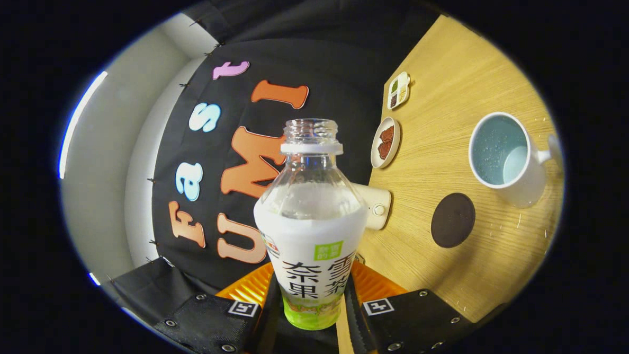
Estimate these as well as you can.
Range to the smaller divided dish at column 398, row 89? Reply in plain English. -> From the viewpoint of this photo, the smaller divided dish at column 398, row 89 is 21.7 in away.
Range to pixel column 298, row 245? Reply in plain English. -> From the viewpoint of this photo, pixel column 298, row 245 is 2.7 in away.
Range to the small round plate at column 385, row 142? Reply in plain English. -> From the viewpoint of this photo, the small round plate at column 385, row 142 is 23.2 in away.
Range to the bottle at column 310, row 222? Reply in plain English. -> From the viewpoint of this photo, the bottle at column 310, row 222 is 2.7 in away.
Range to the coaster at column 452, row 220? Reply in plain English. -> From the viewpoint of this photo, the coaster at column 452, row 220 is 7.8 in away.
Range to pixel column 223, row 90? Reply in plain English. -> From the viewpoint of this photo, pixel column 223, row 90 is 31.4 in away.
